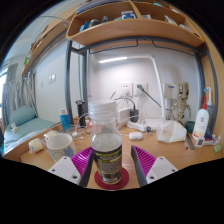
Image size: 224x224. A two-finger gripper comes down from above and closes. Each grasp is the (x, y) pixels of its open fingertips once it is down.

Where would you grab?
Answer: [[125, 139], [143, 134]]

